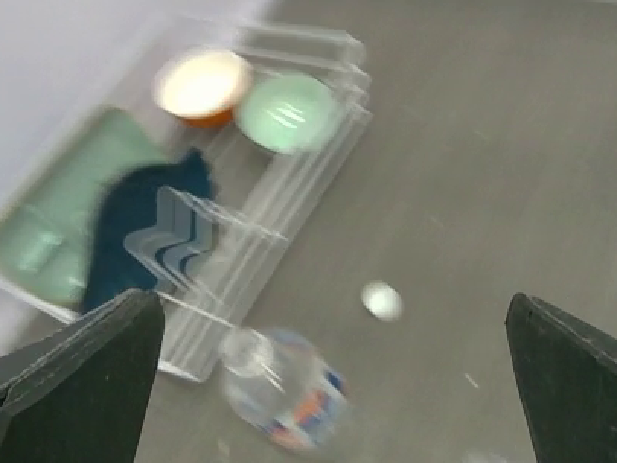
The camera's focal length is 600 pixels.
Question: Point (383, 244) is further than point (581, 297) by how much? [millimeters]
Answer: 99 millimeters

